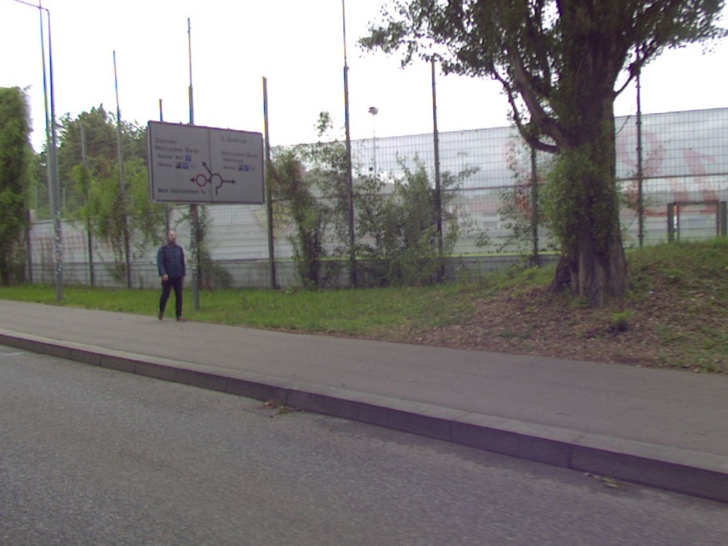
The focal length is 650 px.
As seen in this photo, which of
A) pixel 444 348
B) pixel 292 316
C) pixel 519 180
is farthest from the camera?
pixel 519 180

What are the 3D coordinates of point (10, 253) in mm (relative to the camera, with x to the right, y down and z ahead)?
(-15183, -828, 28835)

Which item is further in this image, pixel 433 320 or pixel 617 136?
pixel 433 320

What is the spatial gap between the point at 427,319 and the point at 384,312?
5.19 ft

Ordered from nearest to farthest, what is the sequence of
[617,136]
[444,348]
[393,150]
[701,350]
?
[701,350], [444,348], [617,136], [393,150]

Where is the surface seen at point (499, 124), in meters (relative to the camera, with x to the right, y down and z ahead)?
(3.47, -3.69, 16.32)

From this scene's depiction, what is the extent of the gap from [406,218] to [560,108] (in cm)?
552

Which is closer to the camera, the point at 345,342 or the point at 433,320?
the point at 345,342

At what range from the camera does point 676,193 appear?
49.4ft

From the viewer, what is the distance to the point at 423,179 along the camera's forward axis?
14280 millimetres

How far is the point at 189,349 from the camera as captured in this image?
9312mm

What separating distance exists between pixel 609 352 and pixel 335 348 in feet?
11.7

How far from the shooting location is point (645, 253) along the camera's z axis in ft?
34.2

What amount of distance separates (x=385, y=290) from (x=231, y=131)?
5.54 m

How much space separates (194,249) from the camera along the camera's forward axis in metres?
19.4

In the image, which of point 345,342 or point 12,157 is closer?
point 345,342

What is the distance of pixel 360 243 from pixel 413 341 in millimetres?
8321

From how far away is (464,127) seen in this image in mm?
16638

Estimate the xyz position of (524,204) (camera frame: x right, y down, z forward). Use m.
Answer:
(4.08, -1.69, 16.31)

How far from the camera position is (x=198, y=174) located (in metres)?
15.5

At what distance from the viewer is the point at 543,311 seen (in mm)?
9589

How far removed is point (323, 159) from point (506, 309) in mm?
9355

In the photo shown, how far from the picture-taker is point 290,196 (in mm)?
18594
